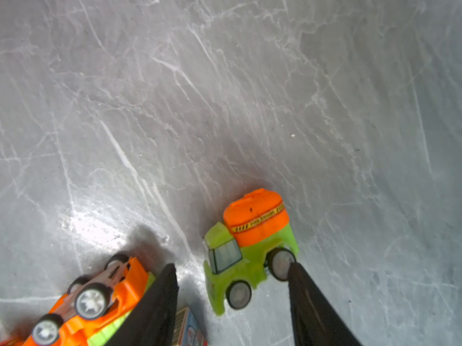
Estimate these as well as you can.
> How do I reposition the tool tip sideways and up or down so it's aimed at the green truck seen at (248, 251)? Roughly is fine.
6 mm right, then 6 mm up
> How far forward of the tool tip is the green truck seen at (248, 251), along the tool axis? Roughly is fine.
8 mm
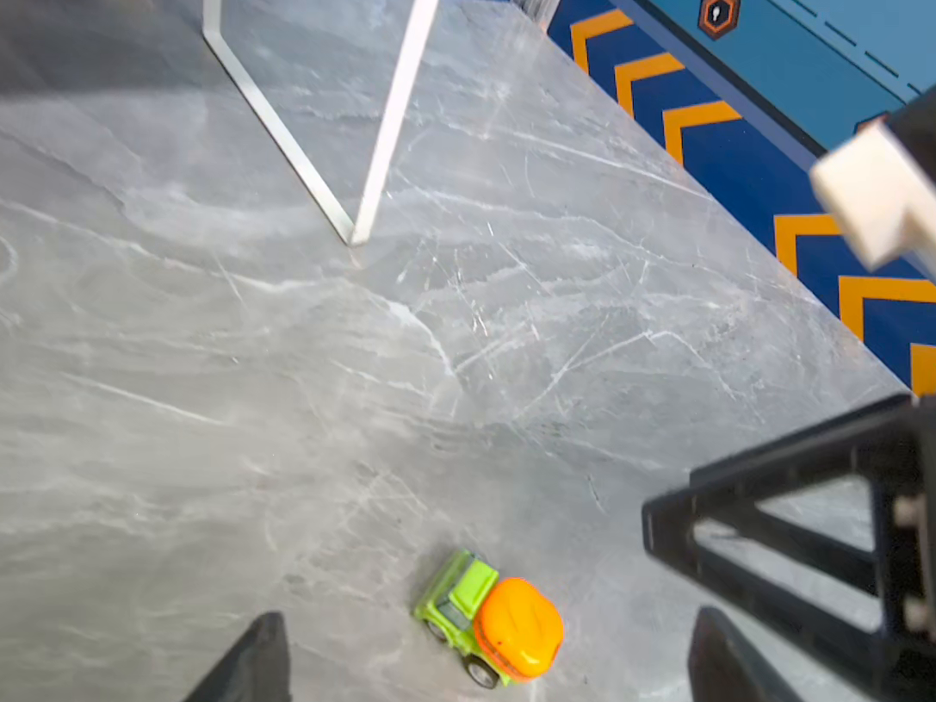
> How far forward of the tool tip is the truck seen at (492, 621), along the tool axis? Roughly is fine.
75 mm
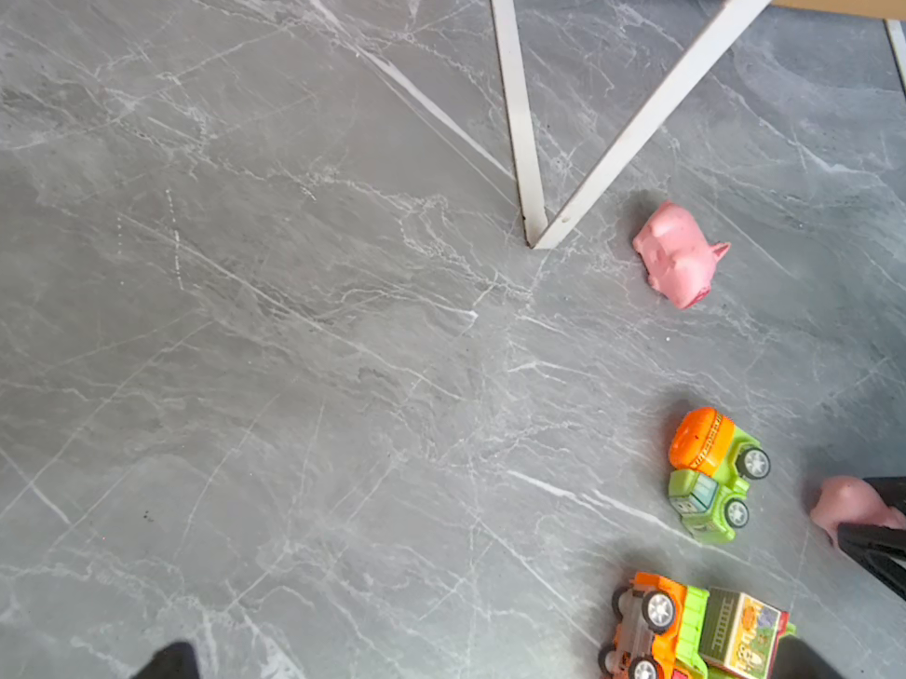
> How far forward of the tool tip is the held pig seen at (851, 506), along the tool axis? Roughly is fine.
166 mm
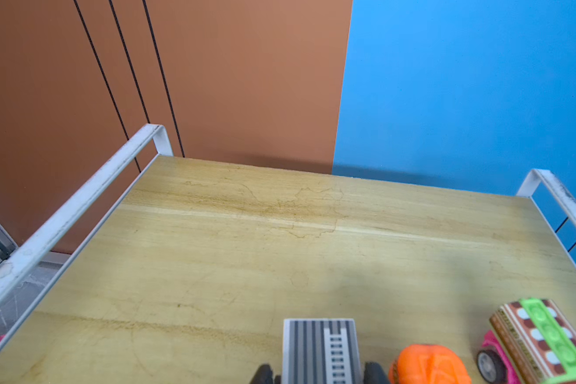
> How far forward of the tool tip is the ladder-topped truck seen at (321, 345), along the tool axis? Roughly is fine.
7 mm
